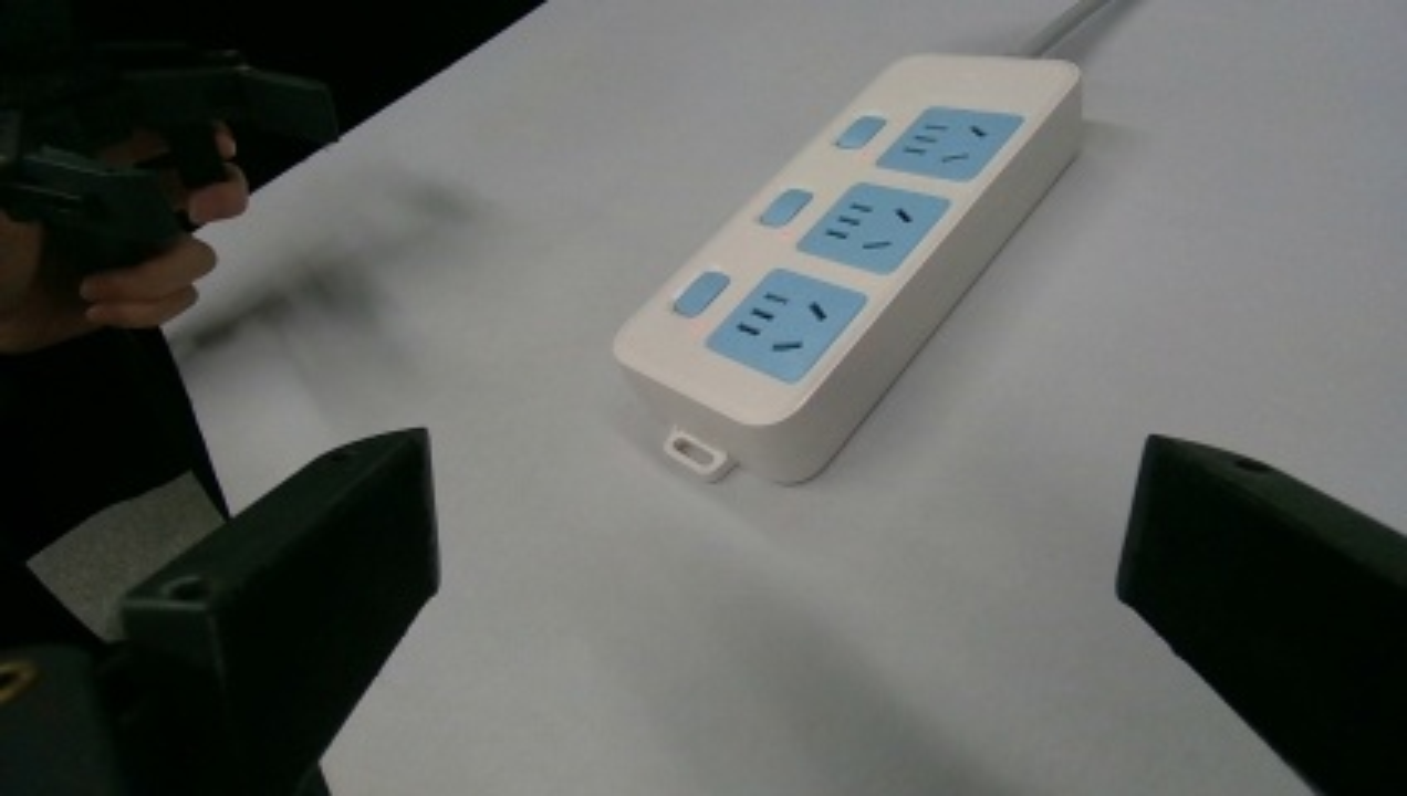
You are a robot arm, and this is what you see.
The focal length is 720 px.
Prompt: What size is the power strip near (x=774, y=339) along its longest edge, in inches? Reply in plain English.
Response: The span of the power strip near (x=774, y=339) along its longest direction is 6.9 inches.

Prompt: From where this photo was taken, how far away is the blue button near (x=705, y=286), in inches? Reply in plain English.
Response: The camera sees the blue button near (x=705, y=286) at a depth of 8.6 inches.

